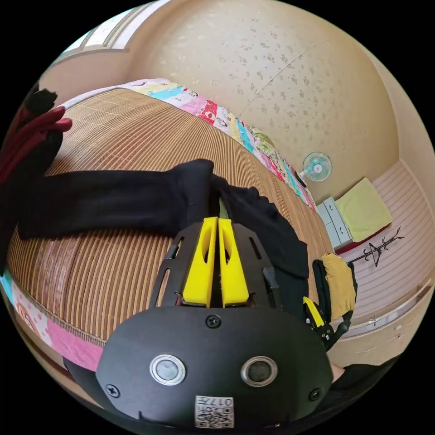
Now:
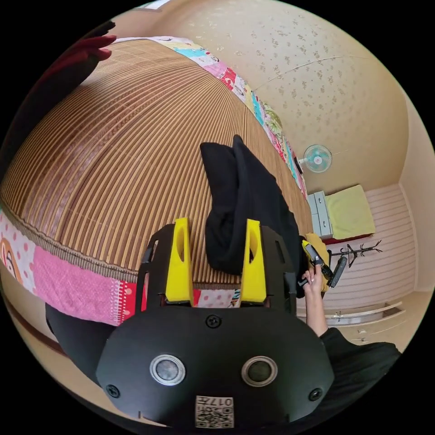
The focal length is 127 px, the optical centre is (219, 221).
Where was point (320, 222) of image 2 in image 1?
[336, 230]
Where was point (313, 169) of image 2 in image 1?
[316, 179]
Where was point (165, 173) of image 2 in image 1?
[139, 247]
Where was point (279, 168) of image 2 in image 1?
[279, 191]
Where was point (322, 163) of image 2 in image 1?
[323, 170]
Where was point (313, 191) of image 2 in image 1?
[322, 200]
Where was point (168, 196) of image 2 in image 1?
[145, 271]
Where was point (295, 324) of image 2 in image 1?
on the gripper
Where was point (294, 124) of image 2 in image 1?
[286, 139]
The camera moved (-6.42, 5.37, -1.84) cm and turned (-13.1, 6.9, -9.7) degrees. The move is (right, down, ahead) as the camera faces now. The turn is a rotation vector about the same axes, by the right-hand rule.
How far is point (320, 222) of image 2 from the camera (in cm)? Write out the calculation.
Same point in image 1: (336, 230)
Lens distortion: too large to triangulate
Depth by eye ~ 193.1 cm
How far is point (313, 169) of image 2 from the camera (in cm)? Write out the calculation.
Same point in image 1: (316, 179)
Lens distortion: too large to triangulate
Depth by eye ~ 135.1 cm
